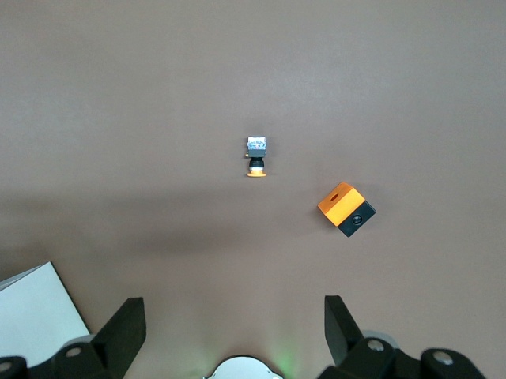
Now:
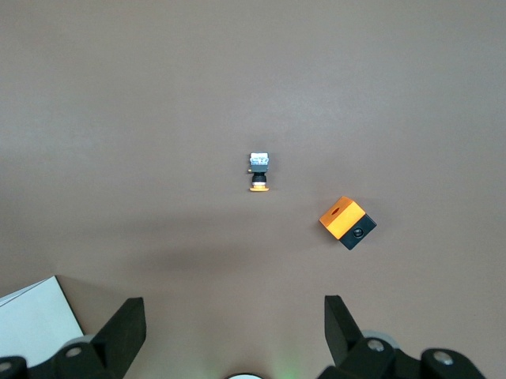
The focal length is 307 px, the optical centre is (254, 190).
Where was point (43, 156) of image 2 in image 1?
[32, 140]
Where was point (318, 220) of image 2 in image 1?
[316, 206]
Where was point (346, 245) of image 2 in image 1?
[345, 232]
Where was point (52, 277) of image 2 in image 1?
[47, 263]
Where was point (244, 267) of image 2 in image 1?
[241, 252]
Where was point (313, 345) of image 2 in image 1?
[310, 328]
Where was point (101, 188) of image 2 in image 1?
[94, 173]
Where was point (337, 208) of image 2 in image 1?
[337, 194]
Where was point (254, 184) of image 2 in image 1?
[252, 169]
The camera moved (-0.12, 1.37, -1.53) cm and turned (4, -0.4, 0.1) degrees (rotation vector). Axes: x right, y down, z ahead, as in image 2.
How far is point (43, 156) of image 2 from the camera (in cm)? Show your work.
Match in image 1: (32, 140)
Lens distortion: small
With the camera's turn undone = (32, 140) rotated by (-4, 0.4, -0.1) degrees = (37, 162)
Disparity in x = 37 − 43 = -6 px, too small to triangulate
Estimated depth ≈ 63.7 cm
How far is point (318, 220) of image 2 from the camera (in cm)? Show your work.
Match in image 1: (316, 206)
Lens distortion: small
With the camera's turn undone = (316, 206) rotated by (-4, 0.4, -0.1) degrees = (319, 228)
Disparity in y = 228 − 220 = 8 px, too small to triangulate
Estimated depth ≈ 64.3 cm
